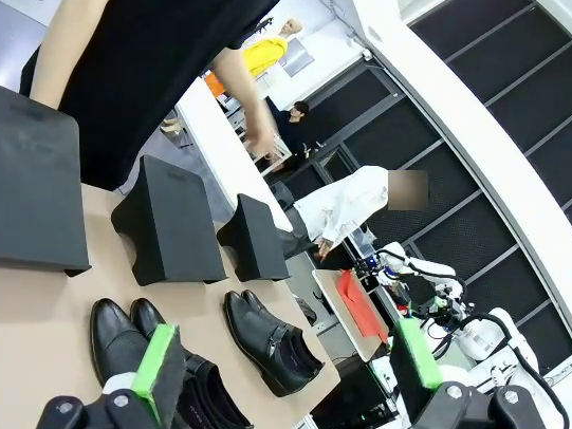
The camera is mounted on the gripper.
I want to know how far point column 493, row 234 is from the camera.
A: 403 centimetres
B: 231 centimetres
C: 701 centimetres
A: 403 centimetres
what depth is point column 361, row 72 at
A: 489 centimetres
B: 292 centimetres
A: 489 centimetres
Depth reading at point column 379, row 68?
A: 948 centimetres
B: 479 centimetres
B: 479 centimetres
